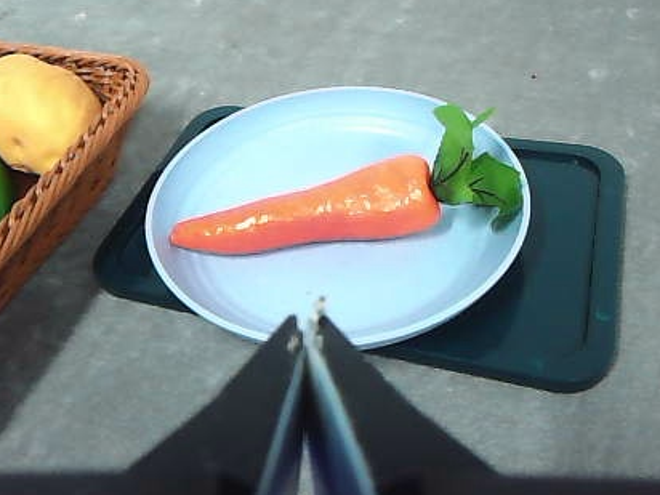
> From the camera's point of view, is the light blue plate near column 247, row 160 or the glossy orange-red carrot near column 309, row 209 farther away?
light blue plate
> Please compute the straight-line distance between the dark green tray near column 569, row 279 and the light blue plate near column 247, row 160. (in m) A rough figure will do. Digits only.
0.19
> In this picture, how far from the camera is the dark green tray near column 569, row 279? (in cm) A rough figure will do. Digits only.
35
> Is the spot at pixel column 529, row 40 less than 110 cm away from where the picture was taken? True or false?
True.
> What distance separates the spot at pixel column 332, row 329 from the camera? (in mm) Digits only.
123
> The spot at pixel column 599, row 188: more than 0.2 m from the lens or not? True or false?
True.
